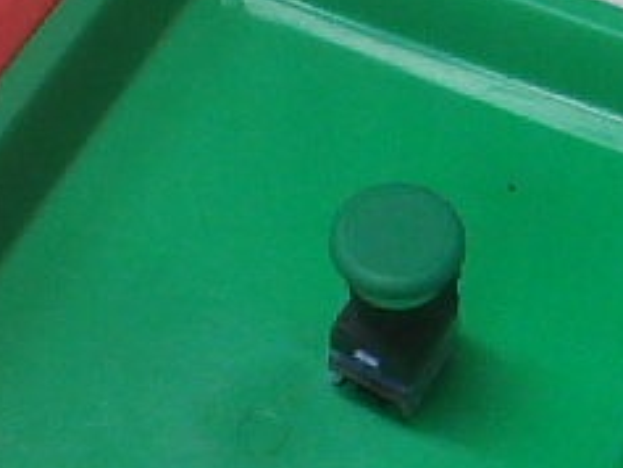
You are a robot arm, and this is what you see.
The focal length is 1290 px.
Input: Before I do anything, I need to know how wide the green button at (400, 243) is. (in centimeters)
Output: 3.6 cm
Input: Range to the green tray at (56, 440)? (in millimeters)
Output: 399 mm
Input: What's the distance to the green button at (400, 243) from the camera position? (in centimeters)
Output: 35.1 cm
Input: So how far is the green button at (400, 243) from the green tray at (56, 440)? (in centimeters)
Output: 13.0 cm
